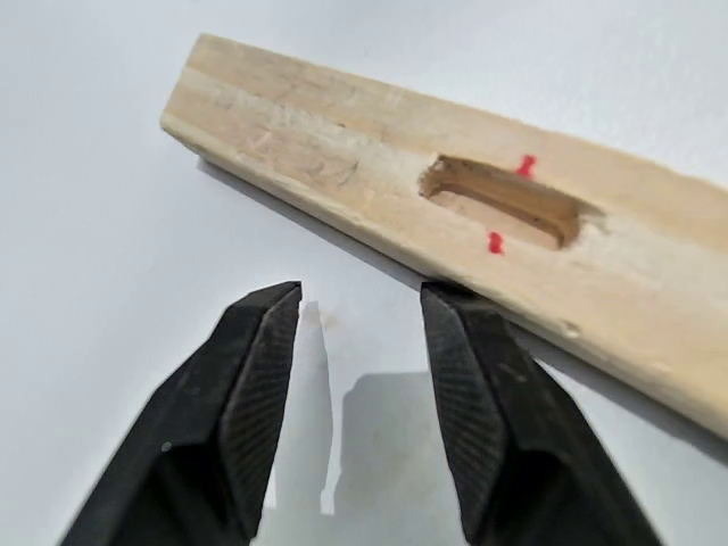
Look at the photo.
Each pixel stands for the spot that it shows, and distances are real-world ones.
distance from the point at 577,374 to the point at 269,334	77 mm
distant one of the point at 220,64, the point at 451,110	The point at 220,64
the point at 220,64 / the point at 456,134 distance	96 mm
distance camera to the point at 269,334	72 mm
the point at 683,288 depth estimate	68 mm
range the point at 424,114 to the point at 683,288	71 mm
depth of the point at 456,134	90 mm
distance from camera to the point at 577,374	88 mm
